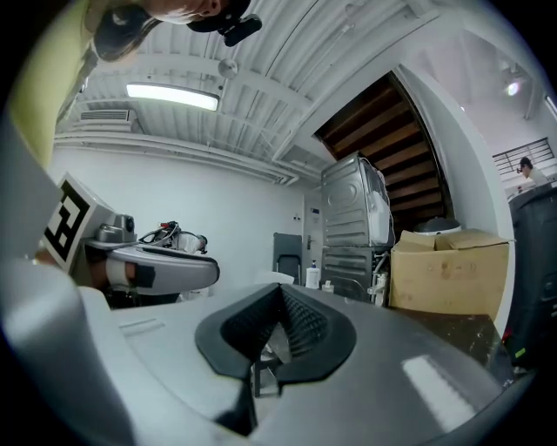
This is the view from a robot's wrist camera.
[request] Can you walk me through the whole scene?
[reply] This is a wide, fisheye view of a white-walled room with exposed ceiling beams and a bright ceiling light. Dark gripper fingers reach over a grey surface in front, with a black-and-white marker on the left and a cardboard box on the right. Part of a person leans in at the top left, and stacked metallic appliances stand towards the back.
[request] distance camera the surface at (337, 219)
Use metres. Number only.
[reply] 1.13
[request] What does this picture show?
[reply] It shows a gripper's fisheye view over a grey surface in a white room, with a cardboard box, stacked metallic appliances and a person leaning in from above.
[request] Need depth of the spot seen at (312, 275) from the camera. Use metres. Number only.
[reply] 0.83
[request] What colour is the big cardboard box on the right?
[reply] The cardboard box is light brown.
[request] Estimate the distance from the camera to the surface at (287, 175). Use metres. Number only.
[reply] 2.52
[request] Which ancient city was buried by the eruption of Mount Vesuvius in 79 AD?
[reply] Pompeii
